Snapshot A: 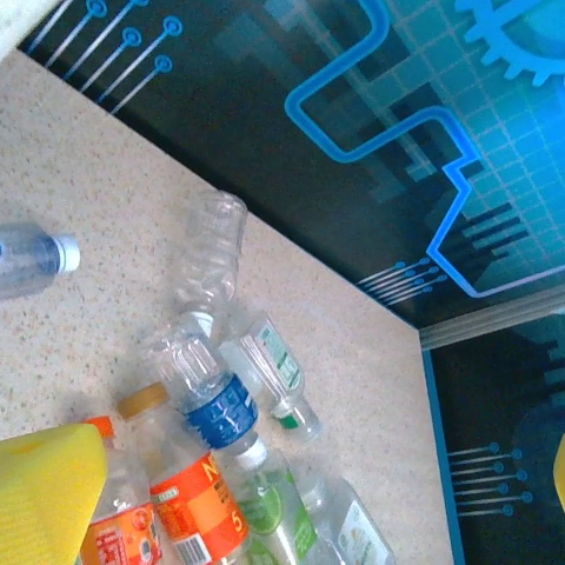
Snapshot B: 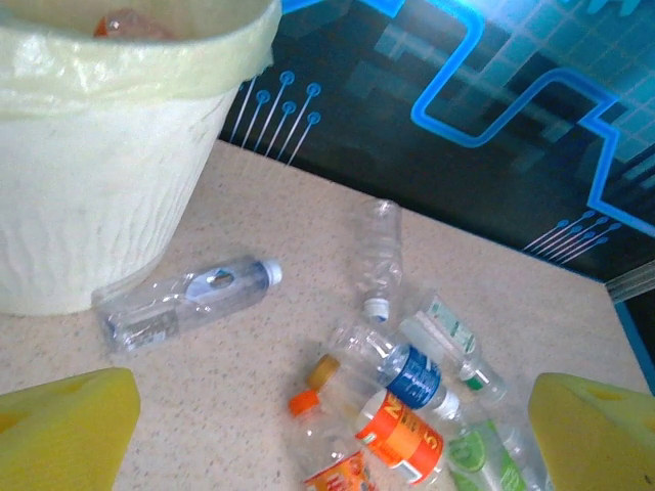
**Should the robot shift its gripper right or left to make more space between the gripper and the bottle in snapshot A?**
right

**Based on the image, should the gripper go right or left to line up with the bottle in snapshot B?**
left

